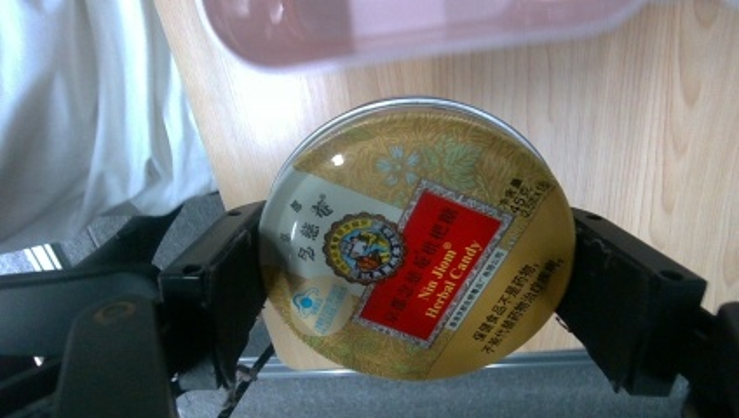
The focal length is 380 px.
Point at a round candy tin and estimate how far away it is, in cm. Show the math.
Position in the image: (417, 239)
Opposite edges: (262, 238), (574, 238)
Span in the image = 574 - 262 = 312 px
Actual span ≈ 6.8 cm
Depth = focal length × actual span / span in the image = 380 × 6.8 / 312 = 8.3 cm
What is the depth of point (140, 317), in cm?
6.2
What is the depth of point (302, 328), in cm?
9.3
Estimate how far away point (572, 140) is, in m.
0.28
